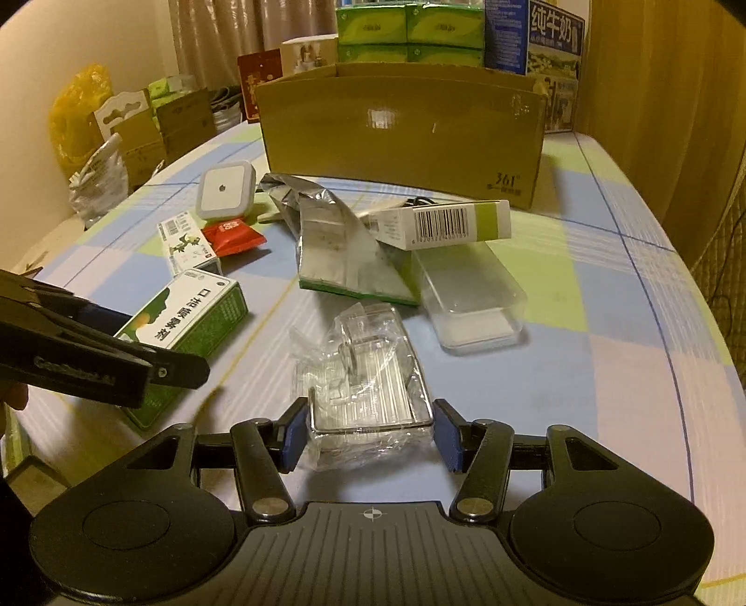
Looking at the picture, what's the actual width of the barcoded carton? A rough figure will do.
Approximately 25 mm.
